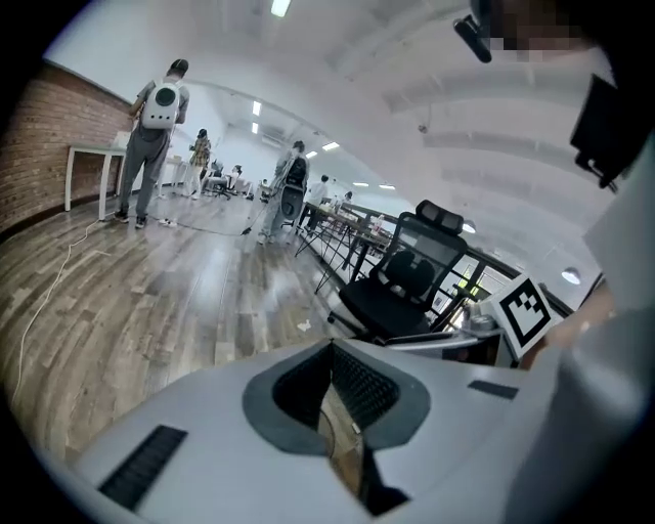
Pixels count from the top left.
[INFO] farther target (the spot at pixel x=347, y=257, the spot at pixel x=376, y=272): the spot at pixel x=347, y=257
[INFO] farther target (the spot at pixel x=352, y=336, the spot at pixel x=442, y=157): the spot at pixel x=442, y=157
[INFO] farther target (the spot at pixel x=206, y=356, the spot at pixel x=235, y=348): the spot at pixel x=235, y=348
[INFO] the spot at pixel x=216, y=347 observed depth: 0.591 m
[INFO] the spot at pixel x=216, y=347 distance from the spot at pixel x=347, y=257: 1.784 m
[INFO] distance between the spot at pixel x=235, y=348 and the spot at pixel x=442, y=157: 5.695 m
